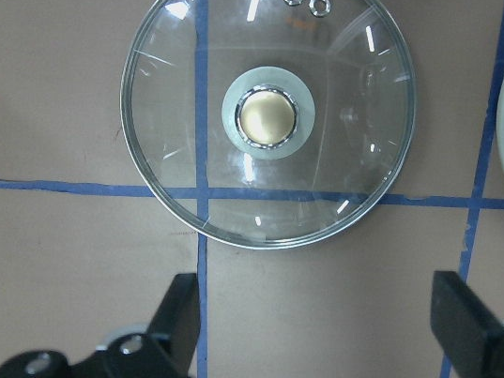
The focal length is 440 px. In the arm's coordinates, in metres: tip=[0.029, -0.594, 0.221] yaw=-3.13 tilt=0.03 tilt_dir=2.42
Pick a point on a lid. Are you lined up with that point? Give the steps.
Lid: at (268, 83)
Spot straight below the gripper: (296, 168)
Offset right in the picture: about -0.019 m
Offset up in the picture: about 0.071 m
Picture right, in the arm's axes = (cos(yaw), sin(yaw)) = (cos(-3.13), sin(-3.13)) = (-1.000, -0.012)
Picture up, in the arm's axes = (-sin(yaw), cos(yaw)) = (0.012, -1.000)
Move = offset right * picture right + offset up * picture up = -0.019 * (-1.000, -0.012) + 0.071 * (0.012, -1.000) = (0.020, -0.071) m
New position = tip + move = (0.029, -0.594) + (0.020, -0.071) = (0.049, -0.665) m
Length of the move = sqrt(0.020^2 + (-0.071)^2) = 0.074 m
Lined up (within 0.02 m)? 0.074 >= 0.02, so no
